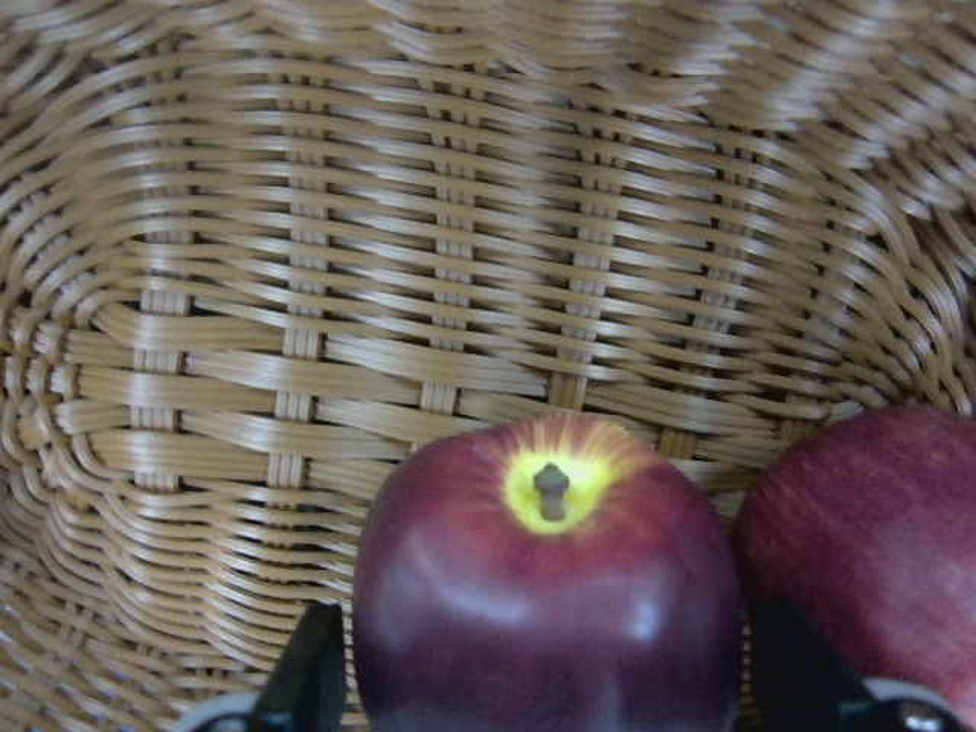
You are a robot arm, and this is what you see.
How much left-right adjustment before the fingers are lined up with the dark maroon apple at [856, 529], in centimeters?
right 5.7 centimeters
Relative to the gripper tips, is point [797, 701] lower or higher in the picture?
lower
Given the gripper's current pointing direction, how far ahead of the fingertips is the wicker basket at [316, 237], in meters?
0.013 meters
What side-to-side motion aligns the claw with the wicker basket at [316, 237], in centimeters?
left 5.2 centimeters
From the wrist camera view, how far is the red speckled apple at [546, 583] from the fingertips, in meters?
0.042 meters
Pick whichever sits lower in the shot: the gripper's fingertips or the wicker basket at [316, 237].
the gripper's fingertips
